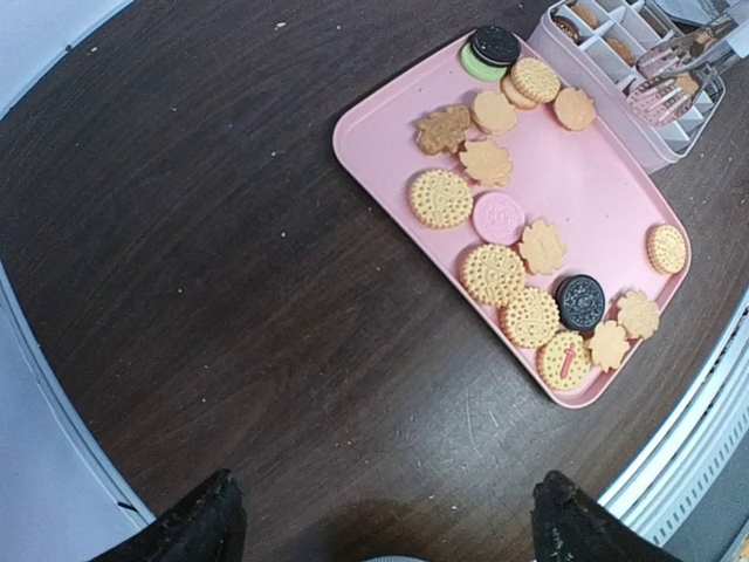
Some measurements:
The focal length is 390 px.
For the pink tray at (x=576, y=180) to come late in a sideways sweep across the picture, which side should the sweep start on, right or left?
a) right b) left
b)

Suppose you stand behind the camera facing the same way. Which shoulder, left or right, is the pale pink round cookie farther from?
a) right b) left
b)

